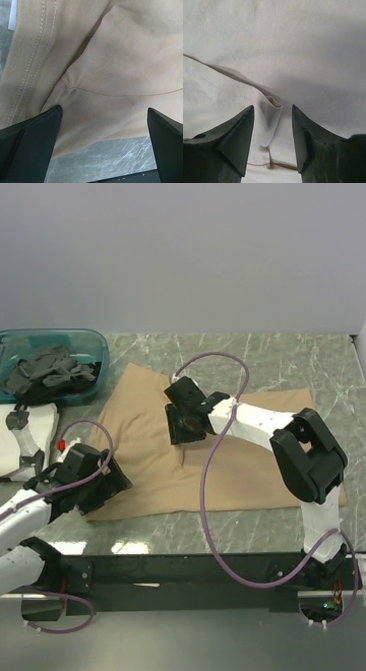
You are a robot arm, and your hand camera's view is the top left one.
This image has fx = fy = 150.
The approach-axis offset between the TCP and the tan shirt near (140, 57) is 5.7 centimetres.
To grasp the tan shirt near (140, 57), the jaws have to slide right.
